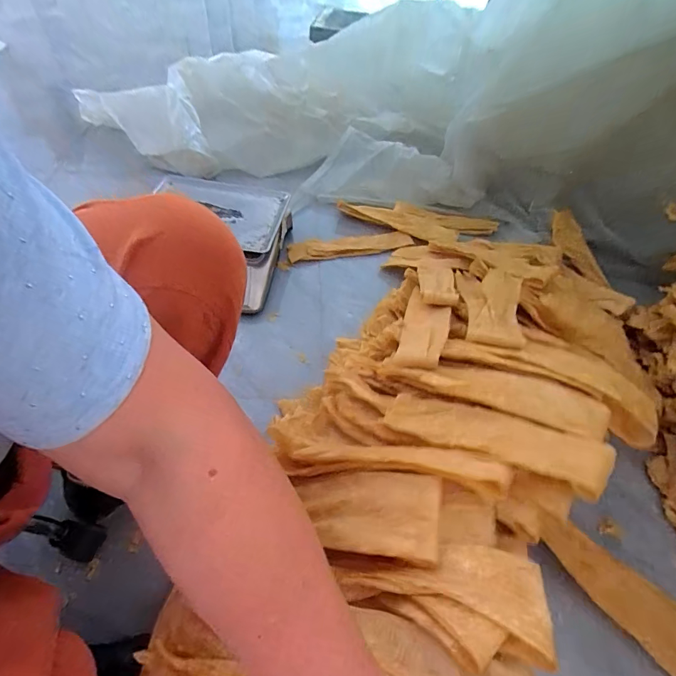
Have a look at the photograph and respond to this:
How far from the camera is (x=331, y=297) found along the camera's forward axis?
909 mm

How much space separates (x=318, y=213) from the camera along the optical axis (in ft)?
3.765

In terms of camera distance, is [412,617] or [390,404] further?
[390,404]

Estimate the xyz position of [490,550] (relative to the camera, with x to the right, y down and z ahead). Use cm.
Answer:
(14.1, 19.6, 34.5)

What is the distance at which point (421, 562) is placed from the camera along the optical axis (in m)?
0.338

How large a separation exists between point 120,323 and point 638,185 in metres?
1.212

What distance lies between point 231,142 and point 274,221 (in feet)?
1.736

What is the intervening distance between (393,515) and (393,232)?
82.0 centimetres

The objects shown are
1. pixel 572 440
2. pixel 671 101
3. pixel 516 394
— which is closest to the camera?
pixel 572 440

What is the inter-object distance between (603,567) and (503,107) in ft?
3.158

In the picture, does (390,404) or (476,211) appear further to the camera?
(476,211)

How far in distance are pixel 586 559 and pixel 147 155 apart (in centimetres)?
144.9

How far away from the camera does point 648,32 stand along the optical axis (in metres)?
0.751

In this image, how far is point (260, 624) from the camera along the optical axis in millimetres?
207

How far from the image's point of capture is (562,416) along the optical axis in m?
0.439

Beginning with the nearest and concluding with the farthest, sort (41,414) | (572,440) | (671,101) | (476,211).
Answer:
(41,414), (572,440), (671,101), (476,211)

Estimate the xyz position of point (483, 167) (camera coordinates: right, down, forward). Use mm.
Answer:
(415, -487, 1069)

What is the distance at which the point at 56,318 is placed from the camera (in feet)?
0.517

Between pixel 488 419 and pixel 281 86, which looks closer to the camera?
pixel 488 419

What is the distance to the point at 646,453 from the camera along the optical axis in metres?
0.711

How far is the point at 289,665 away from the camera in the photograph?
206 mm

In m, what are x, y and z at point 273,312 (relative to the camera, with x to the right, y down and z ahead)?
(-0.152, -0.060, 0.876)

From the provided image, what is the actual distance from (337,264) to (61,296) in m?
0.852
